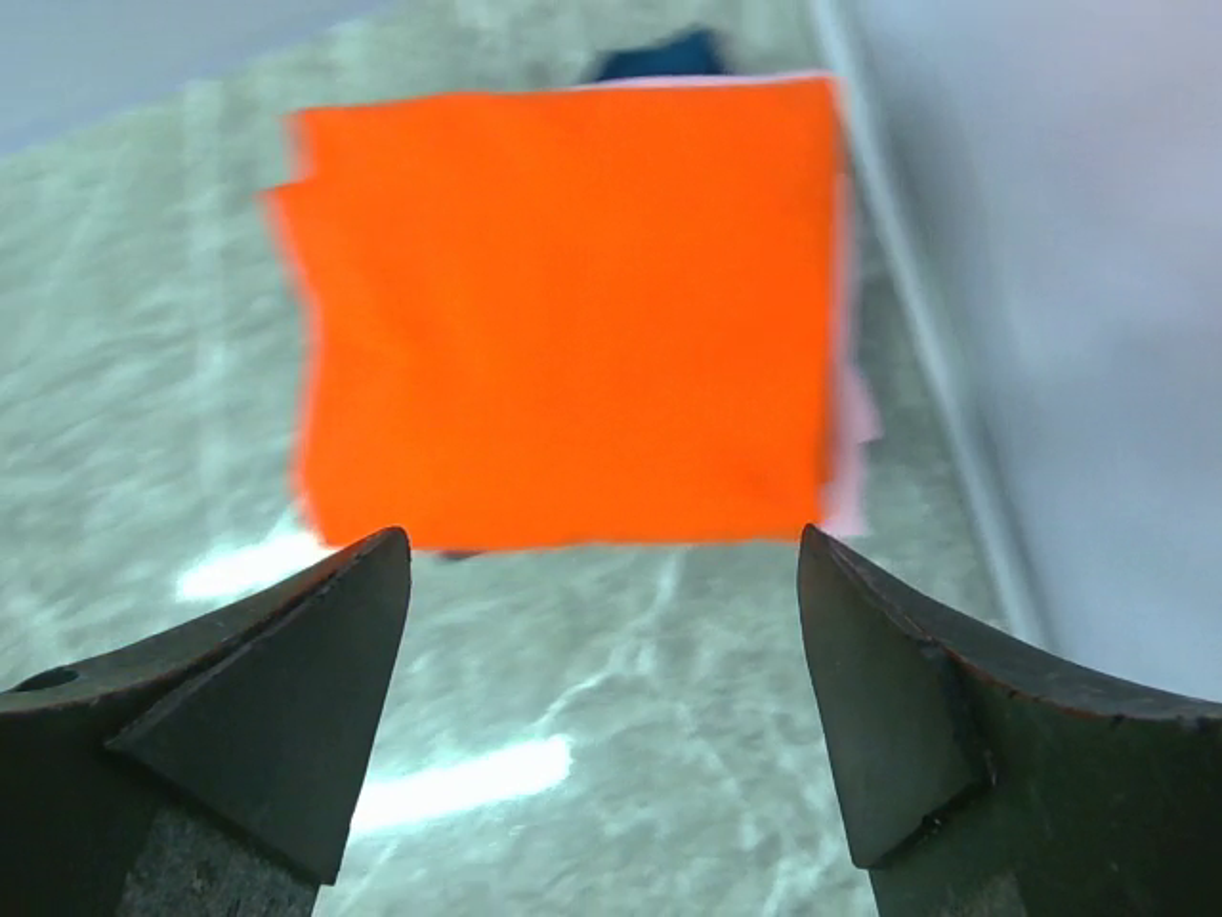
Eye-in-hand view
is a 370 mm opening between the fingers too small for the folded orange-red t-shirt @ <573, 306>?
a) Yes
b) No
b) No
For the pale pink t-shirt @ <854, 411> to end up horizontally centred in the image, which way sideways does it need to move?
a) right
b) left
b) left
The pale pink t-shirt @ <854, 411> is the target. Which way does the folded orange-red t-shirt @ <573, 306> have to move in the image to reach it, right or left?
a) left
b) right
b) right
